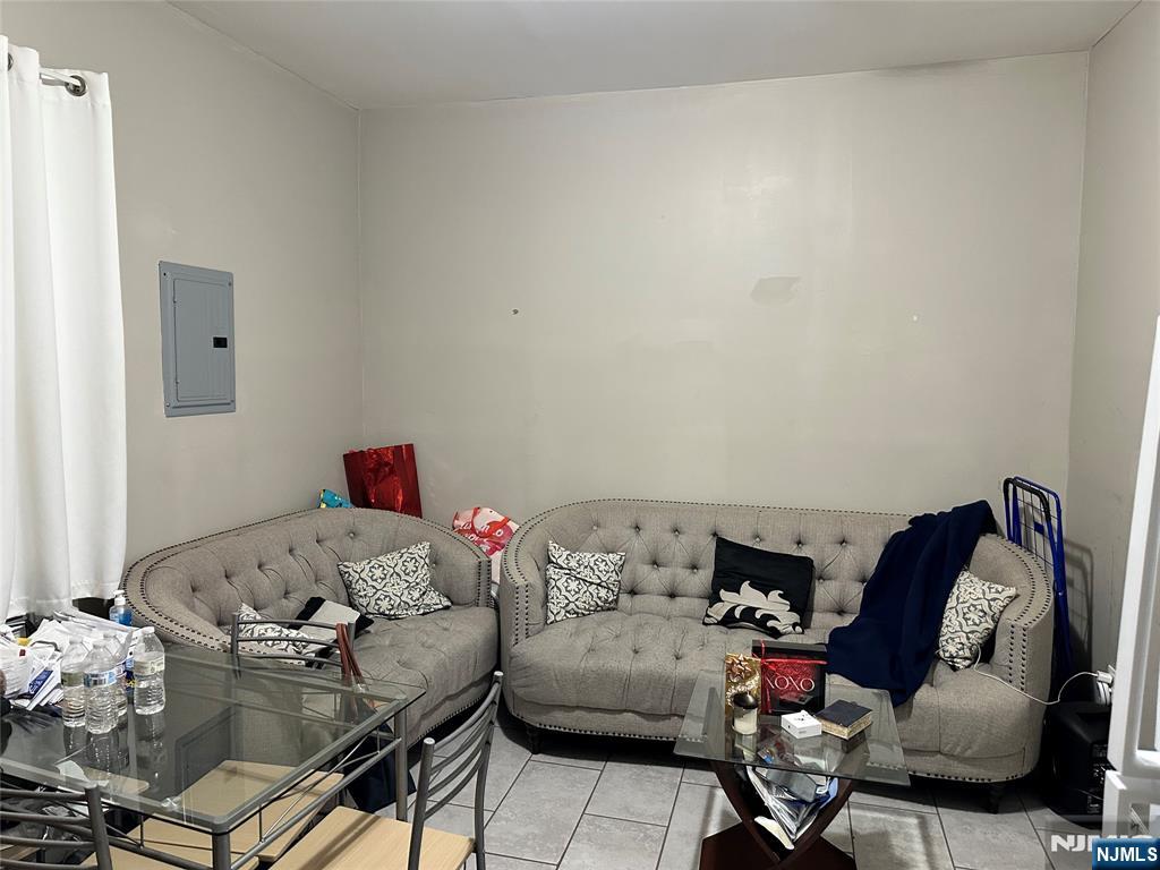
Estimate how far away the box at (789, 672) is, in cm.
249.4
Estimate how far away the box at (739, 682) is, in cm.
244.1
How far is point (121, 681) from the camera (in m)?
1.917
